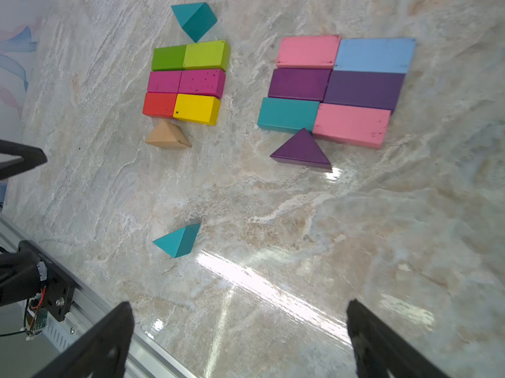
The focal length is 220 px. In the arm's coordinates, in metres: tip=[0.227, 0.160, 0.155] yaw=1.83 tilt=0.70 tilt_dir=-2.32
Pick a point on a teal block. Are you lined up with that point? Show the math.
Teal block: pixel (286, 115)
Where the gripper would land, going straight down: (302, 257)
Gap right in the picture ≈ -0.011 m
Gap up in the picture ≈ 0.139 m
Picture right, in the arm's axes = (cos(yaw), sin(yaw)) = (cos(1.83), sin(1.83)) = (-0.256, 0.967)
Picture up, in the arm's axes = (-sin(yaw), cos(yaw)) = (-0.967, -0.256)
Move = gap right · picture right + gap up · picture up = -0.011 · (-0.256, 0.967) + 0.139 · (-0.967, -0.256) = (-0.132, -0.046) m
New position = tip + move = (0.227, 0.160) + (-0.132, -0.046) = (0.095, 0.114) m
Length of the move = √((-0.132)² + (-0.046)²) = 0.140 m
Lined up (within 0.02 m)? 0.140 ≥ 0.02, so no
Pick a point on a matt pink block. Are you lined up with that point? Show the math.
Matt pink block: pixel (344, 124)
Where the gripper would land, going straight down: (302, 257)
Gap right in the picture ≈ 0.044 m
Gap up in the picture ≈ 0.121 m
Picture right, in the arm's axes = (cos(yaw), sin(yaw)) = (cos(1.83), sin(1.83)) = (-0.256, 0.967)
Picture up, in the arm's axes = (-sin(yaw), cos(yaw)) = (-0.967, -0.256)
Move = gap right · picture right + gap up · picture up = 0.044 · (-0.256, 0.967) + 0.121 · (-0.967, -0.256) = (-0.128, 0.012) m
New position = tip + move = (0.227, 0.160) + (-0.128, 0.012) = (0.099, 0.172) m
Length of the move = √((-0.128)² + 0.012²) = 0.129 m
Lined up (within 0.02 m)? 0.129 ≥ 0.02, so no
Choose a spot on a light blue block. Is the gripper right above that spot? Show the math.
Light blue block: pixel (372, 55)
Where the gripper would land, going straight down: (302, 257)
Gap right in the picture ≈ 0.071 m
Gap up in the picture ≈ 0.179 m
Picture right, in the arm's axes = (cos(yaw), sin(yaw)) = (cos(1.83), sin(1.83)) = (-0.256, 0.967)
Picture up, in the arm's axes = (-sin(yaw), cos(yaw)) = (-0.967, -0.256)
Move = gap right · picture right + gap up · picture up = 0.071 · (-0.256, 0.967) + 0.179 · (-0.967, -0.256) = (-0.191, 0.023) m
New position = tip + move = (0.227, 0.160) + (-0.191, 0.023) = (0.036, 0.183) m
Length of the move = √((-0.191)² + 0.023²) = 0.192 m
Lined up (within 0.02 m)? 0.192 ≥ 0.02, so no
